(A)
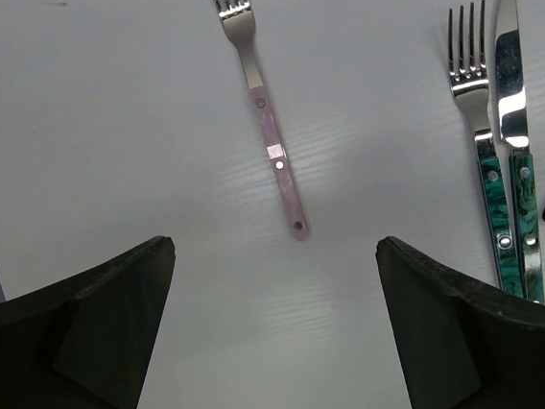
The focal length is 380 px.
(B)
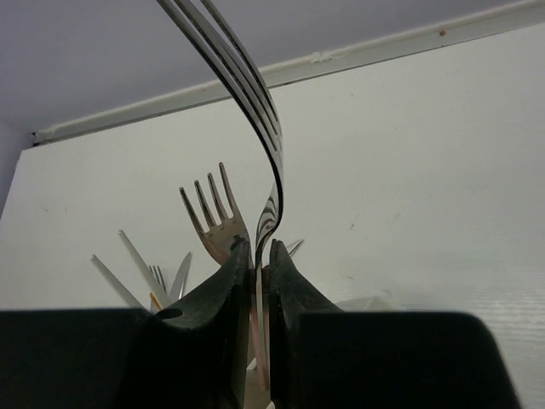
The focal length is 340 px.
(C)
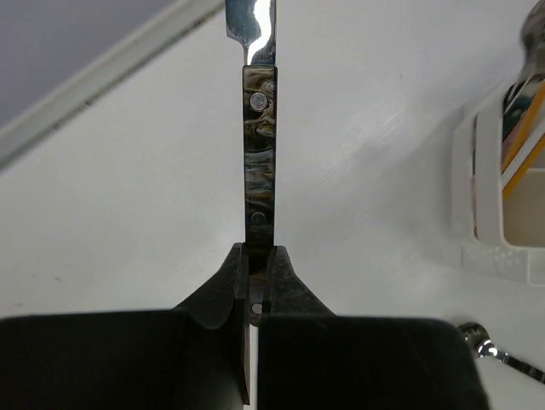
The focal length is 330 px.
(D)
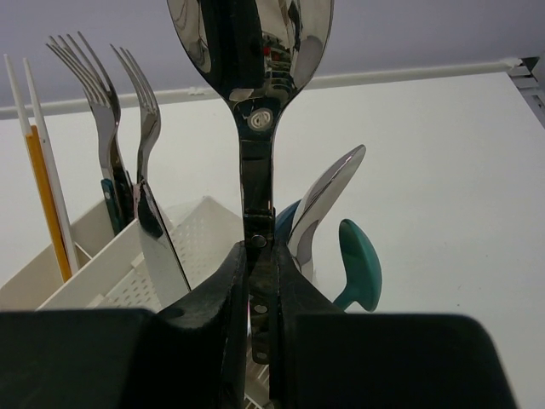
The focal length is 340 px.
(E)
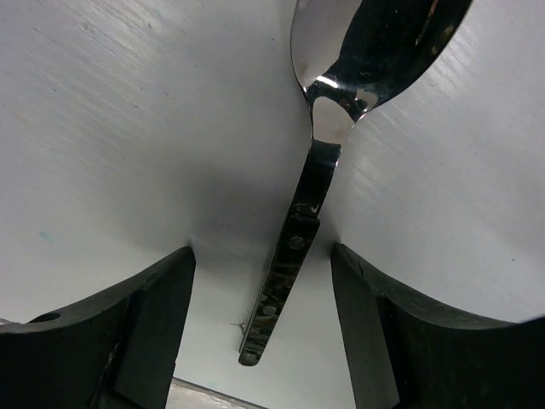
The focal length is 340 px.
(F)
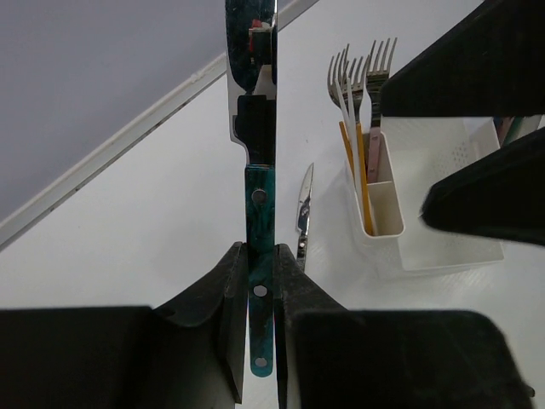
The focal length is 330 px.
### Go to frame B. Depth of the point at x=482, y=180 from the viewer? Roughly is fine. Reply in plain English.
The point at x=482, y=180 sits 299 millimetres from the camera.

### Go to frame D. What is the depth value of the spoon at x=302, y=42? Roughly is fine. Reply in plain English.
The image puts the spoon at x=302, y=42 at a depth of 100 millimetres.

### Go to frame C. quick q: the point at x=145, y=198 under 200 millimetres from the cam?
no

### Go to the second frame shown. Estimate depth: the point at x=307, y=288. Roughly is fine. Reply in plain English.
The camera sees the point at x=307, y=288 at a depth of 93 millimetres.

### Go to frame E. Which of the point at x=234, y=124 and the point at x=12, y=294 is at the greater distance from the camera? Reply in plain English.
Between the point at x=234, y=124 and the point at x=12, y=294, the object deeper in the scene is the point at x=12, y=294.

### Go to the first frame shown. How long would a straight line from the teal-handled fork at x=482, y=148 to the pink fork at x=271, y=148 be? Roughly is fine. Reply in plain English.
The straight-line distance between the teal-handled fork at x=482, y=148 and the pink fork at x=271, y=148 is 145 millimetres.

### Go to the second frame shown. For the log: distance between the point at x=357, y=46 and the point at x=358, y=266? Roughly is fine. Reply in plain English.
Taking depth into account, the point at x=357, y=46 and the point at x=358, y=266 are 272 millimetres apart.

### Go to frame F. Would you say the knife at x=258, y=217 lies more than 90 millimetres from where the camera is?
yes

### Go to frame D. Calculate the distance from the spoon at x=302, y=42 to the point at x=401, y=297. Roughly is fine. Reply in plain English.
The Euclidean distance from the spoon at x=302, y=42 to the point at x=401, y=297 measures 299 millimetres.

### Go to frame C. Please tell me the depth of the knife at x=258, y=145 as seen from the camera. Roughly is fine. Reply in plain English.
Looking through the camera, the knife at x=258, y=145 is about 122 millimetres away.

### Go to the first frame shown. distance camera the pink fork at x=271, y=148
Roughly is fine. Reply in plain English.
The depth of the pink fork at x=271, y=148 is 276 millimetres.

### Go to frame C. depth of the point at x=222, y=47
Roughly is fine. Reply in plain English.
Along the camera's viewing axis, the point at x=222, y=47 is 387 millimetres out.

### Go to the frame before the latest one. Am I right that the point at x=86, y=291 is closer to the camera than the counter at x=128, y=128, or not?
no

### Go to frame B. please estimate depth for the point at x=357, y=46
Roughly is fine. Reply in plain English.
The estimated depth of the point at x=357, y=46 from the camera is 412 millimetres.

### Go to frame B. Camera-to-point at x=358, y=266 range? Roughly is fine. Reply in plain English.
The estimated depth of the point at x=358, y=266 from the camera is 321 millimetres.

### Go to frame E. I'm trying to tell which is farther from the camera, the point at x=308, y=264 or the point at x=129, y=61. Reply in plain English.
Comparing the point at x=308, y=264 with the point at x=129, y=61, the object at greater depth is the point at x=308, y=264.

